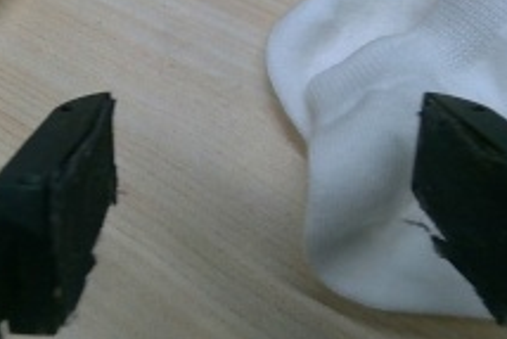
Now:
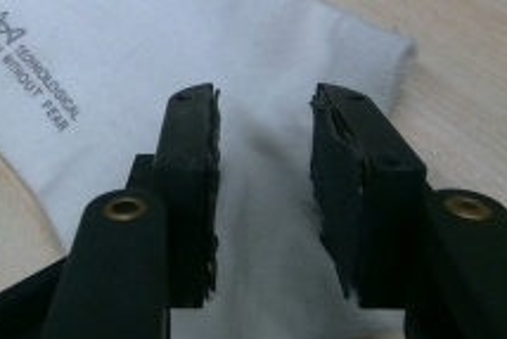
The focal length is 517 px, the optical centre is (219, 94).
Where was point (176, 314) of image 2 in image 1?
on the gripper
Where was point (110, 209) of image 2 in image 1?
on the gripper
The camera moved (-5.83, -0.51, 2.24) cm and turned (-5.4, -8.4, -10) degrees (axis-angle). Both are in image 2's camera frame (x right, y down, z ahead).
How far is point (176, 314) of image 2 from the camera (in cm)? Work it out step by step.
In image 1: it moves with the camera, so can't triangulate
Depth by eye ≈ 9.1 cm
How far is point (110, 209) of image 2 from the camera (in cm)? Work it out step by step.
In image 1: it moves with the camera, so can't triangulate
Depth by eye ≈ 6.7 cm
